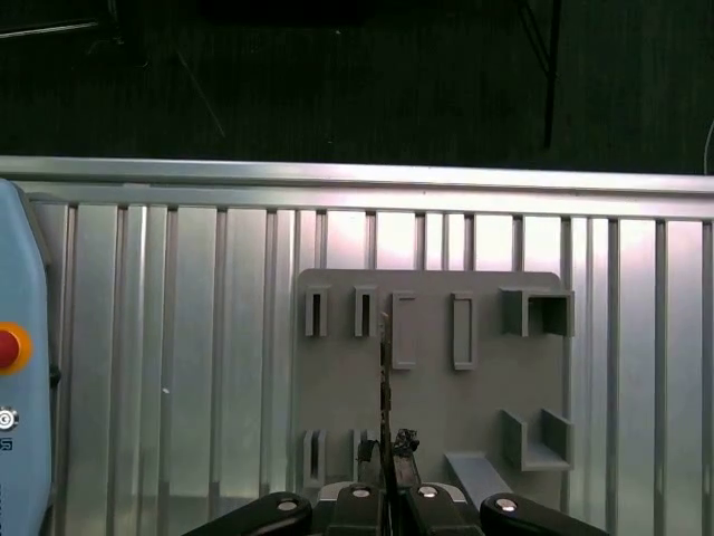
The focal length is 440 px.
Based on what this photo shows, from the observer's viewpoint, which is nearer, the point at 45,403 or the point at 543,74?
the point at 45,403

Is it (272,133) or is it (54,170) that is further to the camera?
(272,133)

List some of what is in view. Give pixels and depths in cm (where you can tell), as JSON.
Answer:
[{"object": "grey holder plate", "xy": [446, 414], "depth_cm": 34.3}, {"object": "ram", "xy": [385, 374]}]

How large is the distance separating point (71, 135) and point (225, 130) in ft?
1.323

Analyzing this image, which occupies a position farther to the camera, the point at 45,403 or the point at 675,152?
the point at 675,152

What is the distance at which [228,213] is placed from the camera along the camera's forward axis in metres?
0.352

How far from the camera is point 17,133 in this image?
3.736 feet

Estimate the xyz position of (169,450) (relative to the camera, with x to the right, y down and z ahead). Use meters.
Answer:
(-0.146, 0.139, 0.345)

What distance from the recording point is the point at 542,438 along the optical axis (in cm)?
34.0

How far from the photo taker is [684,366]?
0.355 metres

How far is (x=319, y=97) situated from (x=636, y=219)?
37.63 inches

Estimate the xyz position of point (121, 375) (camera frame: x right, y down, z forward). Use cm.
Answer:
(-18.4, 8.0, 34.4)

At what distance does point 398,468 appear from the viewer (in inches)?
5.53

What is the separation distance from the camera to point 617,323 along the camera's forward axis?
0.354m

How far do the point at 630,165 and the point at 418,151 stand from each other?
568 millimetres

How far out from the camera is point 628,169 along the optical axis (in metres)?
1.165

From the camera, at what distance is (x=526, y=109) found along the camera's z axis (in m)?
1.164

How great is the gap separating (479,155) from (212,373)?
39.33 inches
